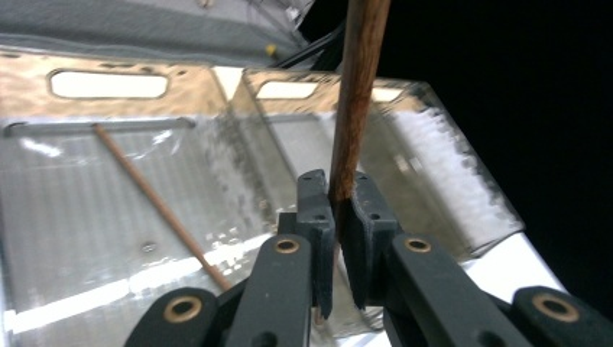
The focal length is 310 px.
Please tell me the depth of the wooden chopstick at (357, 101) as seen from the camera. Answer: Around 2.9 inches.
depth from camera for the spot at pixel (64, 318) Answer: Around 7.9 inches.
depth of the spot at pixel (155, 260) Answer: Around 9.7 inches.
